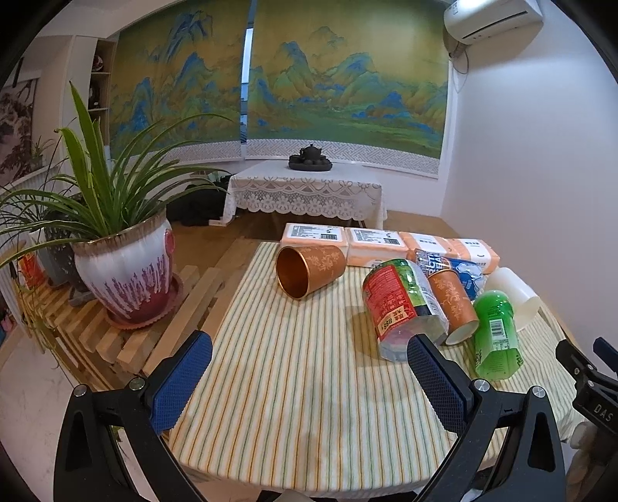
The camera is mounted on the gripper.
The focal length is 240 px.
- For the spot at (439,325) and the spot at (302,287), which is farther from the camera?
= spot at (302,287)
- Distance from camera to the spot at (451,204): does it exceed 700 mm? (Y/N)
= Y
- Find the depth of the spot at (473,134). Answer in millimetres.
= 1131
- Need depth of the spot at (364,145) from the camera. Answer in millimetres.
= 1515
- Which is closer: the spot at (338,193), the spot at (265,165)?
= spot at (338,193)
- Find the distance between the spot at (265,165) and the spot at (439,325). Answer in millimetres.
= 1353
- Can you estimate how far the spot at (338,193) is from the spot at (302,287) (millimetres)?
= 776
